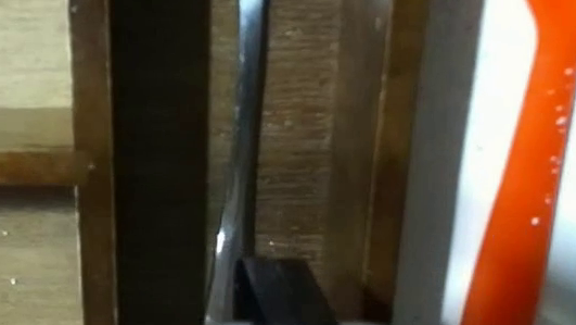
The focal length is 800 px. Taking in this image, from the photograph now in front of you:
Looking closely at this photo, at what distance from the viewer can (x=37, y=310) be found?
0.233 meters

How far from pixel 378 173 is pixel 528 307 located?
99mm

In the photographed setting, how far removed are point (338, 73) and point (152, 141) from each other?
5.5cm

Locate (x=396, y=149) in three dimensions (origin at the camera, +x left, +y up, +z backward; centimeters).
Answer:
(-2.4, 0.3, -19.3)

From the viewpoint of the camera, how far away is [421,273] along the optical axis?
0.857ft

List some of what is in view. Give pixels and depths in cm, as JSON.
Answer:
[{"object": "brown rack", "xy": [90, 144], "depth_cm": 17.8}]

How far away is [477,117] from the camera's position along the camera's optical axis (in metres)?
0.249

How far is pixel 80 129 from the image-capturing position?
0.581 feet

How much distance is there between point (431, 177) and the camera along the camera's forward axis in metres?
0.252

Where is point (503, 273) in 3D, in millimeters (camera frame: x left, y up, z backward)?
(-64, -34, -259)

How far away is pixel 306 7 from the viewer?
0.724ft

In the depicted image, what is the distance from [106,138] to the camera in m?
0.178

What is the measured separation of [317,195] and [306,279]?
7.8cm

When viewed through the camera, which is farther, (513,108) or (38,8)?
(513,108)

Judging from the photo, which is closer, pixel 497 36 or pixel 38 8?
pixel 38 8

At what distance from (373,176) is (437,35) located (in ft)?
0.210

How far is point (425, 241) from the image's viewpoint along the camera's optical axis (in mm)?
258
